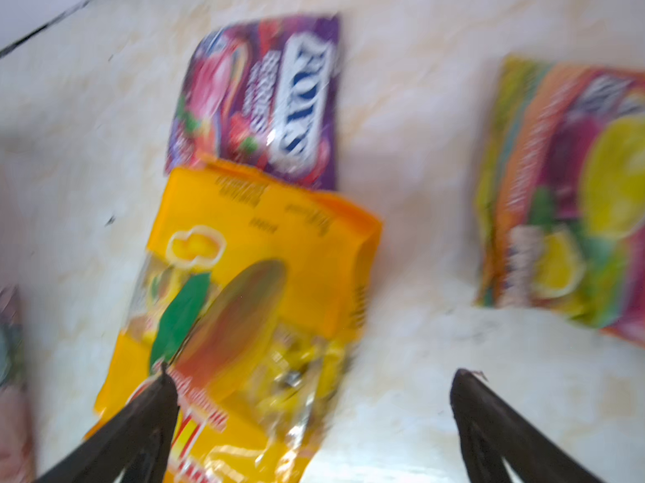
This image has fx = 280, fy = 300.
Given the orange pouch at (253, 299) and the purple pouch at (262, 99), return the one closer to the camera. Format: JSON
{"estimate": "orange pouch"}
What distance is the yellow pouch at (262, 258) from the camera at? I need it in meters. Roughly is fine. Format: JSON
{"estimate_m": 0.15}
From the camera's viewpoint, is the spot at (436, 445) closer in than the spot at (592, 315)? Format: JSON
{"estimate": false}
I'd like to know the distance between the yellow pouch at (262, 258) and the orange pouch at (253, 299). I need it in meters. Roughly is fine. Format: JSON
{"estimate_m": 0.02}
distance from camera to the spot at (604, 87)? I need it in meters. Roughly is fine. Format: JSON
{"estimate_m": 0.13}
